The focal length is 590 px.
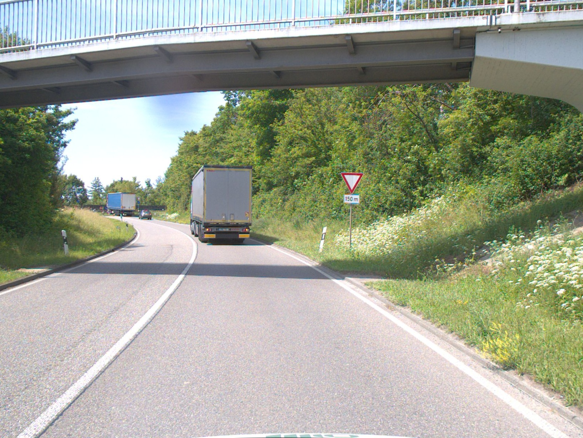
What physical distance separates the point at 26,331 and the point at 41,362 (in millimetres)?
2004

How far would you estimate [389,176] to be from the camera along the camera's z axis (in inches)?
1012

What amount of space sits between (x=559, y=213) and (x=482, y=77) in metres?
3.52

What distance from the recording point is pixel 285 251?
25.6 metres

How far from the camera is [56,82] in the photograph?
15220 mm

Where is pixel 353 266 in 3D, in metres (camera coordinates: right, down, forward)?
(1.67, 1.21, 15.78)

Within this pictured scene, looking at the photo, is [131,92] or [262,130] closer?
[131,92]

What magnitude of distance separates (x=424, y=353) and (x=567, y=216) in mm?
8910

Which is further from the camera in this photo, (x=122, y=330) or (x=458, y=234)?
(x=458, y=234)

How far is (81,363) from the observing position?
20.1 ft

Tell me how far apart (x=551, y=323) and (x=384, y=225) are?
15.0 meters

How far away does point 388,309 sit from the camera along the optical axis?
9.87 metres

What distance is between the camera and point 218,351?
22.2ft

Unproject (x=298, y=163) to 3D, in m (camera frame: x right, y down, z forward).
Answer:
(0.48, -3.57, 39.71)

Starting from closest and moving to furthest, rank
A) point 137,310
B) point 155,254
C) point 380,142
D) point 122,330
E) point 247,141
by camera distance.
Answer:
point 122,330 < point 137,310 < point 155,254 < point 380,142 < point 247,141

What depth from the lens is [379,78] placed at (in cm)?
1513

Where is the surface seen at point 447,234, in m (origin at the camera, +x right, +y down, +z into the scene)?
(4.30, 0.40, 16.31)

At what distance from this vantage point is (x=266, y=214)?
53.6m

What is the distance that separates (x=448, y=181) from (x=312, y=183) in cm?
2039

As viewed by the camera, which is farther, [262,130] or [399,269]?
[262,130]

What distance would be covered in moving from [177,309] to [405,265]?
7.64 metres

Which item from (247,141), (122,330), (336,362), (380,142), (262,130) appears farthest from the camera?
(247,141)

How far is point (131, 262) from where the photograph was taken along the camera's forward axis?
65.1ft
